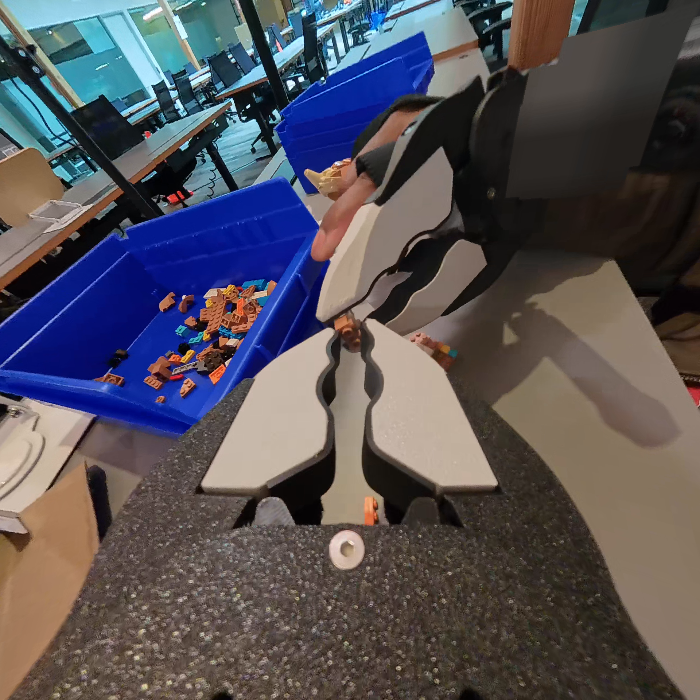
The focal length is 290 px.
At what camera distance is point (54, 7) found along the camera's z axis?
4.65 meters

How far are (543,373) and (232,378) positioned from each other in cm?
23.8

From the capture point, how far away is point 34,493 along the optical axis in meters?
0.31

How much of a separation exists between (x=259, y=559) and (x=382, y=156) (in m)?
0.15

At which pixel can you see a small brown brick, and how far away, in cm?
(347, 328), 13.8 cm

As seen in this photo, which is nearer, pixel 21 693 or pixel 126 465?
pixel 21 693

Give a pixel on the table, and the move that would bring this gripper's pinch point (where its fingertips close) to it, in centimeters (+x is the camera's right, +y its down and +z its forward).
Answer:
[568,379], offset (17.2, 3.2, 8.6)

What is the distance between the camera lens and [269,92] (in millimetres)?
3729

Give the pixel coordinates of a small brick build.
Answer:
(435, 348)

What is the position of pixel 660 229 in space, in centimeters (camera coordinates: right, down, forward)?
(28.0, -10.9, 26.5)

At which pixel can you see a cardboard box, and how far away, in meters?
[38, 549], 0.264 meters

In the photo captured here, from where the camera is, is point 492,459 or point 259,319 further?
point 259,319

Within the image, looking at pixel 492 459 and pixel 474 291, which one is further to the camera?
pixel 474 291

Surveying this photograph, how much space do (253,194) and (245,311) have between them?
0.11 m

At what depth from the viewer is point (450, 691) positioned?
3.7 centimetres

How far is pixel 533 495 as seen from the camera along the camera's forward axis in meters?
0.06

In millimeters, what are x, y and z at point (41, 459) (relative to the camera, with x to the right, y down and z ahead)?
(-355, 126, 338)

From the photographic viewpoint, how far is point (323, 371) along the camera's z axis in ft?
0.32

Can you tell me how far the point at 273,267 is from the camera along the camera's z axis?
33.0 cm

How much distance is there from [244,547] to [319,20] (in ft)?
23.62

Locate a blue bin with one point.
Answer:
(113, 382)

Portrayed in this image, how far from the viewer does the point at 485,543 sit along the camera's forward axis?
51 mm
